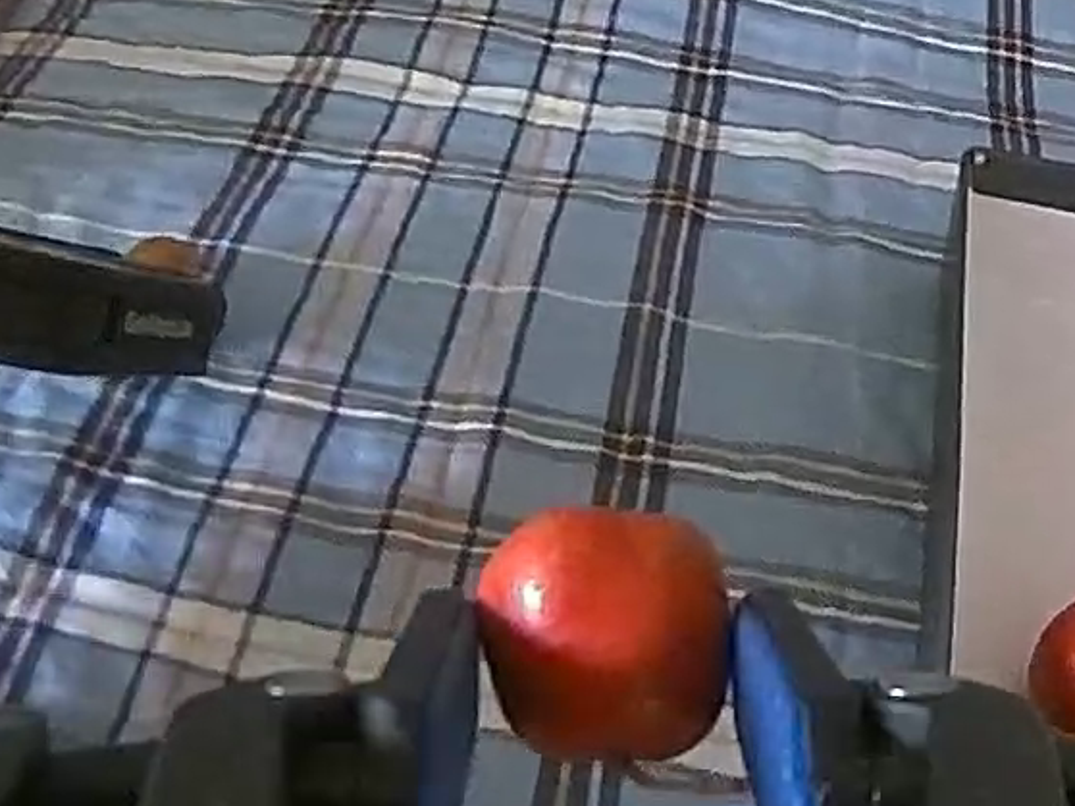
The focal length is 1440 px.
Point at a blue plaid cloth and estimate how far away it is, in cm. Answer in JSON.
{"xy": [555, 197], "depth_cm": 42.0}
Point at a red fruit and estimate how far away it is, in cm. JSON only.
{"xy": [598, 606], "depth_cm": 13.2}
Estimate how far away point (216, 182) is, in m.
0.419
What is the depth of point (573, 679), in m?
0.129
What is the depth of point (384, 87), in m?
0.461
